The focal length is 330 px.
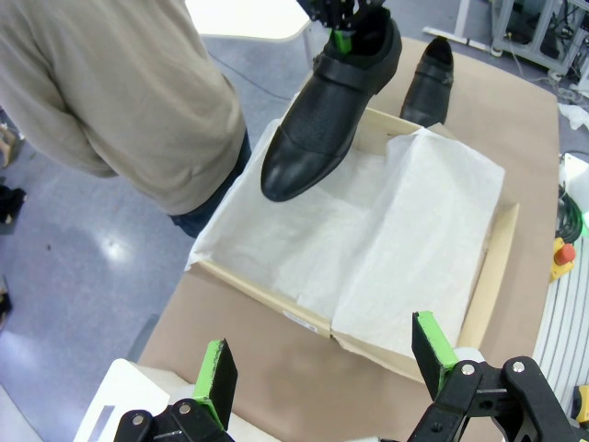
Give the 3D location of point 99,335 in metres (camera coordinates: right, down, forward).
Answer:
(-1.056, 0.591, 1.529)

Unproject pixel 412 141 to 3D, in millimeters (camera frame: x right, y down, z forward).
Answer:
(179, -129, 479)

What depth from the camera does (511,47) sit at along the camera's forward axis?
172.1 centimetres

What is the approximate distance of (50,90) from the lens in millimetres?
366

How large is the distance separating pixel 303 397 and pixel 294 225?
0.921 feet

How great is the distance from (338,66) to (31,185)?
2.728 m

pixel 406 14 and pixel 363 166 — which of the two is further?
pixel 406 14

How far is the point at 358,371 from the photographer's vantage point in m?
0.461

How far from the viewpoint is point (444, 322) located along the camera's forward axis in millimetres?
444

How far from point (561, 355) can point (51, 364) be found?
232.0cm

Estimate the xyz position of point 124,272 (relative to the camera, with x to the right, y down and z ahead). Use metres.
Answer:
(-0.925, 0.249, 1.645)

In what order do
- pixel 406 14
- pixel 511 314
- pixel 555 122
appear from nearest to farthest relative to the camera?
pixel 511 314 < pixel 555 122 < pixel 406 14

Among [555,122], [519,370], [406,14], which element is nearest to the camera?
[519,370]

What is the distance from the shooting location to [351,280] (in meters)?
0.398

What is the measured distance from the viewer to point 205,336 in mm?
511

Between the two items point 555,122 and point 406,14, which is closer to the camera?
point 555,122

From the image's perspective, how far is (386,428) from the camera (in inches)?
16.53

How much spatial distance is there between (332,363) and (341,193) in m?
0.285

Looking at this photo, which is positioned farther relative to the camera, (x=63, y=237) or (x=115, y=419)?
(x=63, y=237)

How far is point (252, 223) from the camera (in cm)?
51.2

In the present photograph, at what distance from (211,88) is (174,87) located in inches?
3.51

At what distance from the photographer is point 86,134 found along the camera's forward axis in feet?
1.560

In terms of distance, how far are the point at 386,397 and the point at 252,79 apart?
195.8 centimetres
